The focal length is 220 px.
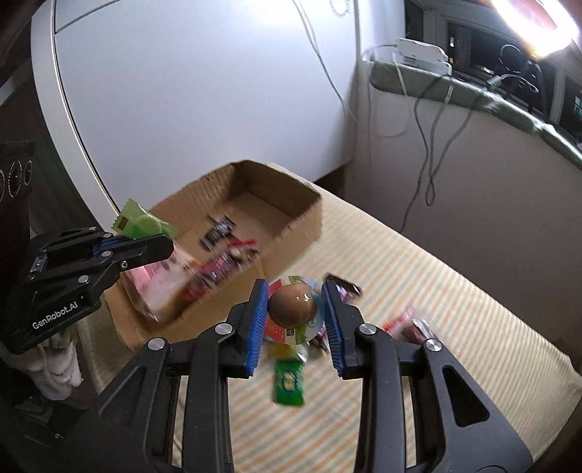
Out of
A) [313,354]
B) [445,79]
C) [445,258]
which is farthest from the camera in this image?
[445,258]

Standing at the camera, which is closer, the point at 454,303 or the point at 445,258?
the point at 454,303

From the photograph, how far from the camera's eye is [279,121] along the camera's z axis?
434 mm

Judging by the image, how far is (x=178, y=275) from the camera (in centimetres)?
21.3

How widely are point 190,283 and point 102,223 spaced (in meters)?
0.23

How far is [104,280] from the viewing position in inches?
3.60

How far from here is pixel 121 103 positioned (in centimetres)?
21.3

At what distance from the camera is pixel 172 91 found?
0.26 m

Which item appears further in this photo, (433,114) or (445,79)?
(433,114)

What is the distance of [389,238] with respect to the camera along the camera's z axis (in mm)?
275

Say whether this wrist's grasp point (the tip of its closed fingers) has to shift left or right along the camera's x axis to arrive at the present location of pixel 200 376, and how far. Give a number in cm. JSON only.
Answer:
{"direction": "left", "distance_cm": 2.9}

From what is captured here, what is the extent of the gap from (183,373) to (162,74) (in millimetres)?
364

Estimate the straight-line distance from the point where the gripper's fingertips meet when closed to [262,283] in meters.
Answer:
0.02

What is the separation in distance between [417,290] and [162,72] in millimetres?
452

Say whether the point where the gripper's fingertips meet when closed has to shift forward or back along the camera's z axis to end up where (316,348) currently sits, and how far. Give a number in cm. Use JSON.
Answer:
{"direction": "forward", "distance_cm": 6.0}

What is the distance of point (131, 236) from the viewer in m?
0.12

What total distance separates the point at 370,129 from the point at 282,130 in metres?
0.28

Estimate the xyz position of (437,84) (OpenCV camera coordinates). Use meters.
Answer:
(0.322, -0.316, 0.336)

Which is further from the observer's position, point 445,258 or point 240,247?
point 445,258

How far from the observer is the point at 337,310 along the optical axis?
0.09 meters

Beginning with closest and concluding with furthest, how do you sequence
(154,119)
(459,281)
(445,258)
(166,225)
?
(166,225) < (459,281) < (154,119) < (445,258)

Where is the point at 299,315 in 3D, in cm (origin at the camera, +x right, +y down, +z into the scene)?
(0.4, 4.5, 11.0)

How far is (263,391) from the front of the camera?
0.531 feet

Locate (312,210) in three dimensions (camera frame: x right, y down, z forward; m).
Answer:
(0.023, -0.019, 0.234)

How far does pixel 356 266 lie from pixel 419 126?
41.8cm

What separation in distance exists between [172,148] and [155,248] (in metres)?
0.25

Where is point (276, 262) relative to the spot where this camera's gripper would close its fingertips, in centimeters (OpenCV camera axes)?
(-1.6, -0.1, 10.0)
